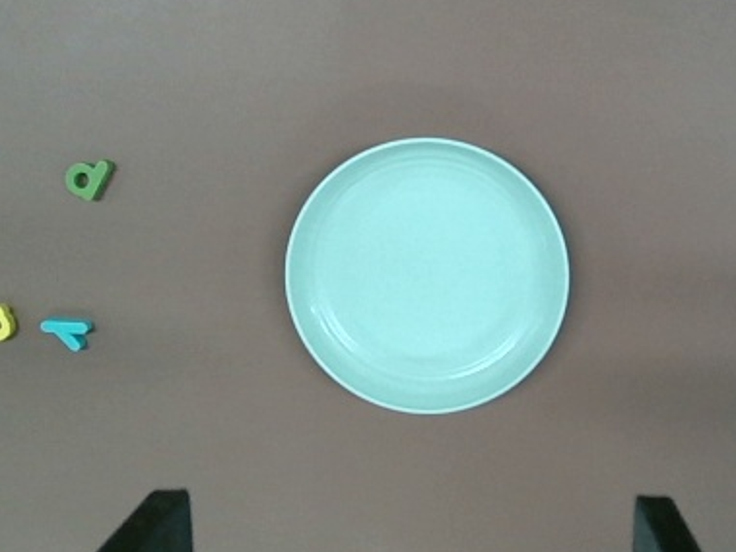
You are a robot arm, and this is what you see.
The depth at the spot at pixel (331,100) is 53.0 cm.
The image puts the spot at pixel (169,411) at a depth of 60.6 cm.
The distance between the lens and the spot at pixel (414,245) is 54.1 cm.
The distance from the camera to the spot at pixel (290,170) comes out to 54.6 cm.
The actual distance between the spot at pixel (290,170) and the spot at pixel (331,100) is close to 5.8 cm.
